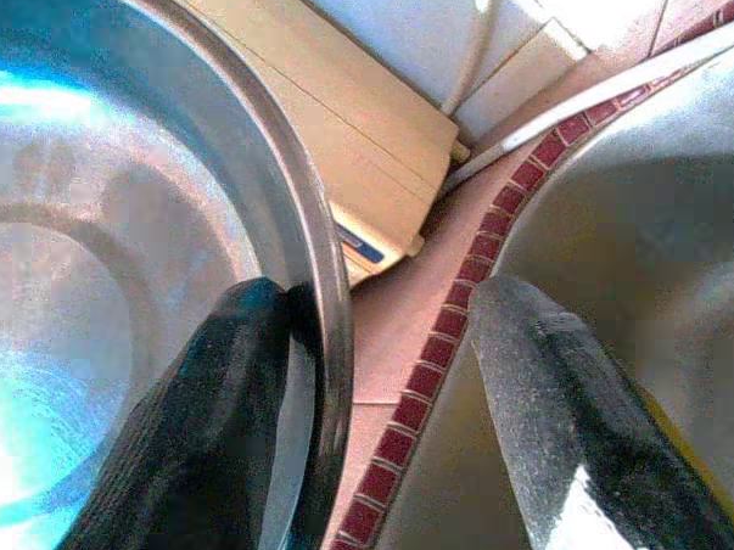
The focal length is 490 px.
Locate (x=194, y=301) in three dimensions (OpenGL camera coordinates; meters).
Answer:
(-0.045, -0.007, -0.125)

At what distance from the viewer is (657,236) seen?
294 millimetres

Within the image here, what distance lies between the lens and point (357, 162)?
0.348m

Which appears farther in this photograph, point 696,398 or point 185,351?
point 696,398

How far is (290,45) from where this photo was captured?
0.359m

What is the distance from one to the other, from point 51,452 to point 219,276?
5.9 cm

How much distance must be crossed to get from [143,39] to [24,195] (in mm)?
59

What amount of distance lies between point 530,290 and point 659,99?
0.700ft

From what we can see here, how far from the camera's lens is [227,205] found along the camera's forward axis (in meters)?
0.125

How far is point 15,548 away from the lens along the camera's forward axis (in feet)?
0.371

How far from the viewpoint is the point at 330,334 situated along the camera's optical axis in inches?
3.43

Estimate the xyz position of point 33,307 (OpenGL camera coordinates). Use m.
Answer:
(-0.089, -0.009, -0.127)

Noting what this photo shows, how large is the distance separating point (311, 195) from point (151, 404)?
46 mm

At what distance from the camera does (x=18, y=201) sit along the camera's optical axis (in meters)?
0.133

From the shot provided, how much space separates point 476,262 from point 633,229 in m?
0.097

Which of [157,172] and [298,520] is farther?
[157,172]

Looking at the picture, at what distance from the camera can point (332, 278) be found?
89 mm

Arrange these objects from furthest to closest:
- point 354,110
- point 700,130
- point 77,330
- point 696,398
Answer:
1. point 354,110
2. point 696,398
3. point 700,130
4. point 77,330

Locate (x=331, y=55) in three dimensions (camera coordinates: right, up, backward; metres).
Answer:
(-0.028, 0.170, -0.374)

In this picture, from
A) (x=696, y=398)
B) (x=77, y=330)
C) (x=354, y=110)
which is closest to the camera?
(x=77, y=330)

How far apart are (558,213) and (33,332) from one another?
274mm

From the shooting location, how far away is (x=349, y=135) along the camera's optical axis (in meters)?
0.353

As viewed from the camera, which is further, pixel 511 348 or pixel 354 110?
pixel 354 110
